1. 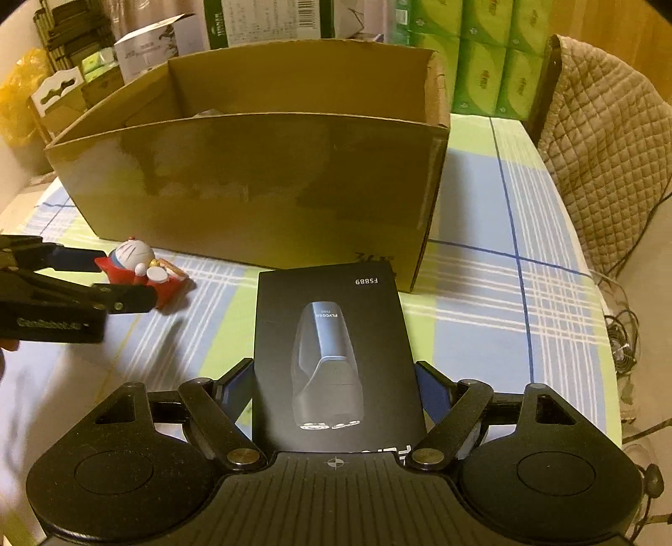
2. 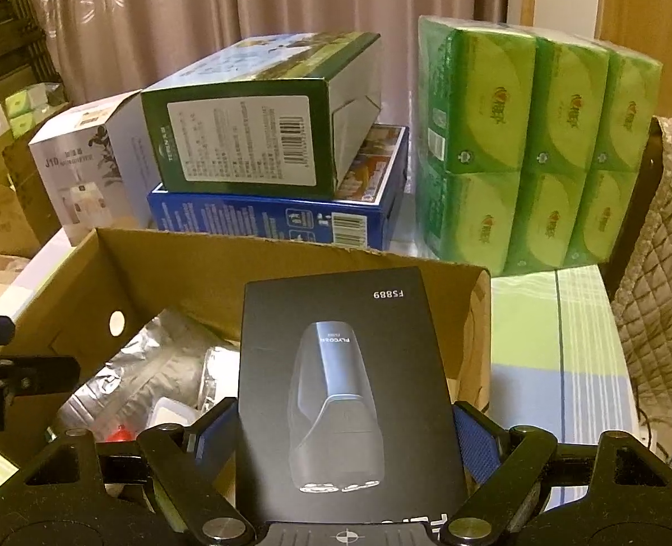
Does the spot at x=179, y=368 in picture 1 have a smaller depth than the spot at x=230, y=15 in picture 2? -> Yes.
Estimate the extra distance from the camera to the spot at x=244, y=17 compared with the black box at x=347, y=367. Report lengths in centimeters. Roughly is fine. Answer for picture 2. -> 102 cm.
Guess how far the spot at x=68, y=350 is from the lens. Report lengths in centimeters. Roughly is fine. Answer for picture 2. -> 31 cm.
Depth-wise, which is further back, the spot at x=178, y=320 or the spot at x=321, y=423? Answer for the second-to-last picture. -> The spot at x=178, y=320.
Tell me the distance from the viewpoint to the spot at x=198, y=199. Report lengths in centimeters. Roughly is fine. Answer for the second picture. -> 44 cm.
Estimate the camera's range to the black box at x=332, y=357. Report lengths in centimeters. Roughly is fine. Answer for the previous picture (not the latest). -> 13 cm.
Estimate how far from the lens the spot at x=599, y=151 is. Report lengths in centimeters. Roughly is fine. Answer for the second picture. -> 35 cm.
